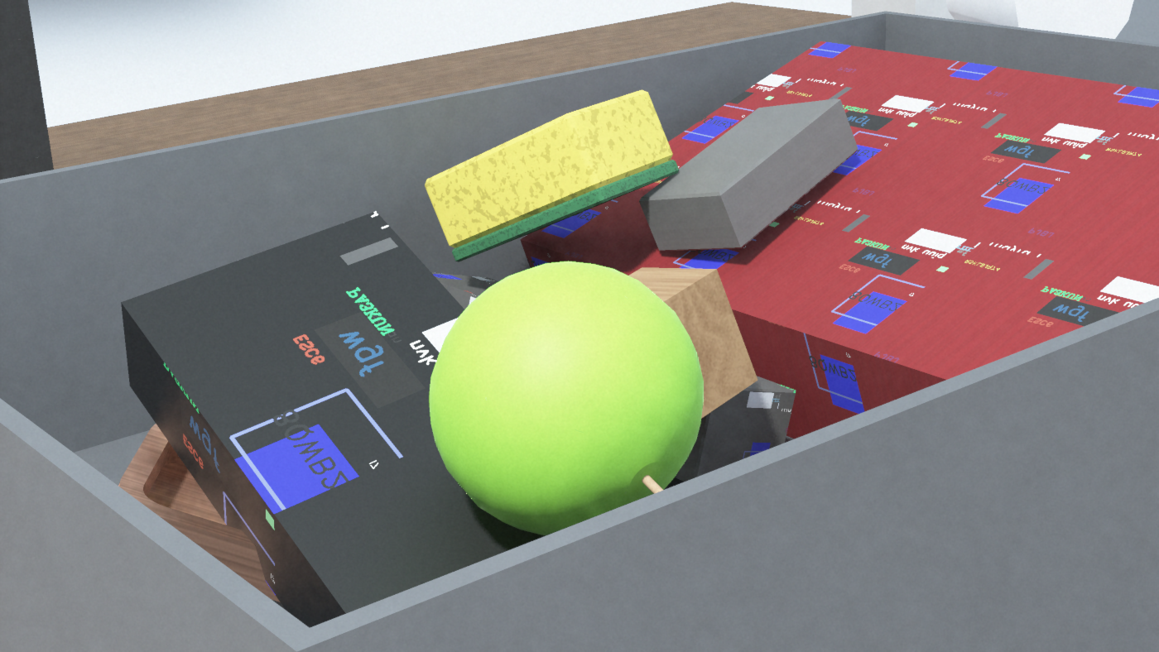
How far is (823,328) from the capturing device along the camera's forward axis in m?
0.623

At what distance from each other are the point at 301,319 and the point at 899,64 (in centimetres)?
38.4

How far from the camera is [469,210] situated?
2.304 feet

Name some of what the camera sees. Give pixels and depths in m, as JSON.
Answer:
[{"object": "block", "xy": [749, 176], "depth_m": 0.672}]

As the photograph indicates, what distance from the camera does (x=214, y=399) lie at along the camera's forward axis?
497mm

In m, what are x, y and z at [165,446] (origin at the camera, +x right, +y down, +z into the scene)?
(-0.133, 0.039, 0.535)

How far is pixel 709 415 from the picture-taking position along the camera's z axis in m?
0.598

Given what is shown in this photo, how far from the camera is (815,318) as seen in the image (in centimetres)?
63.0

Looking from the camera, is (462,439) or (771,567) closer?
(771,567)

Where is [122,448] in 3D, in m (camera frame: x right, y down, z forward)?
(-0.190, 0.051, 0.692)

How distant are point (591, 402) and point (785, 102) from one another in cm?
40.9

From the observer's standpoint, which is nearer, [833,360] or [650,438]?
[650,438]

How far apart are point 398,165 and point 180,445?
262mm

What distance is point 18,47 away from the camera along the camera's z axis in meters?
2.796

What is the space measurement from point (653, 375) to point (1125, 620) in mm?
160

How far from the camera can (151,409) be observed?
536 mm

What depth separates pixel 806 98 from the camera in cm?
79.6

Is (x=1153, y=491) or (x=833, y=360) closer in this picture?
(x=1153, y=491)
